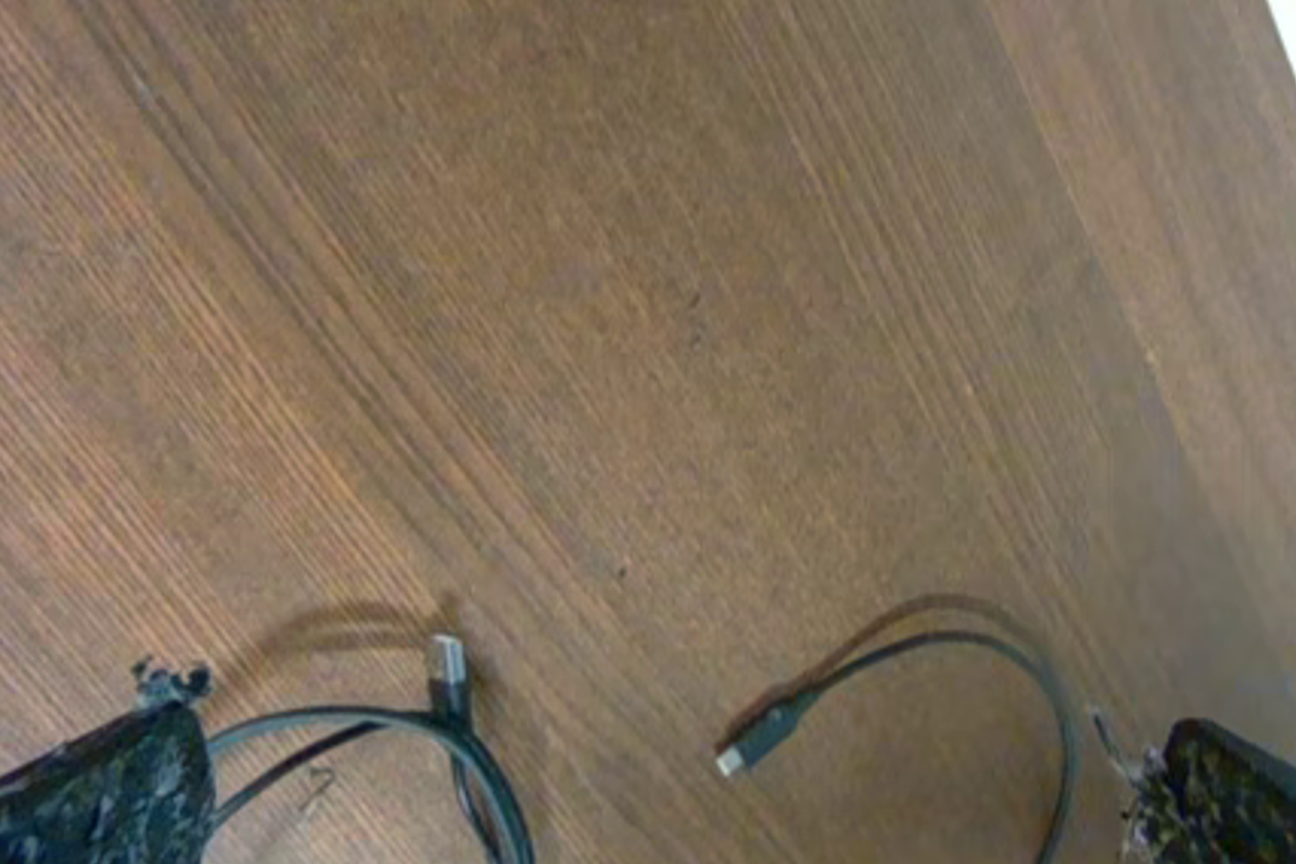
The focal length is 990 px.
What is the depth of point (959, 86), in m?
0.365
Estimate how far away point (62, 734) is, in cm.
25.2
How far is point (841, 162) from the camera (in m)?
0.345
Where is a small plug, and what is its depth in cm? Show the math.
Location: (756, 737)
Opposite edges: (718, 768), (802, 703)
Apparent size = √((802 − 718)² + (768 − 703)²) = 106 px
True size ≈ 3.7 cm
Distance from the camera = focal length × true size / apparent size = 990 × 3.7 / 106 = 34.6 cm
